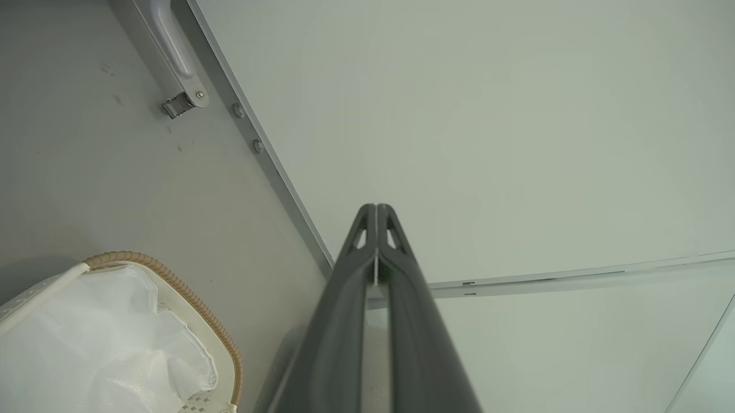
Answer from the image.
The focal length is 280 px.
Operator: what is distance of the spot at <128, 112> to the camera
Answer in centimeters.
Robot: 46.8 cm
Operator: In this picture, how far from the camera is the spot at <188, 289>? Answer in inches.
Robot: 14.4 in
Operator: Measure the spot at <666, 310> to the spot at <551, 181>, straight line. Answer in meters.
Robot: 0.641 m
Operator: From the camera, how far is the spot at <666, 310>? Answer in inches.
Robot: 31.6 in
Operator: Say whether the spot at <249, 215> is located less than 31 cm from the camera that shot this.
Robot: no
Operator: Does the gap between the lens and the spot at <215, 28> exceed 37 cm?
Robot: yes
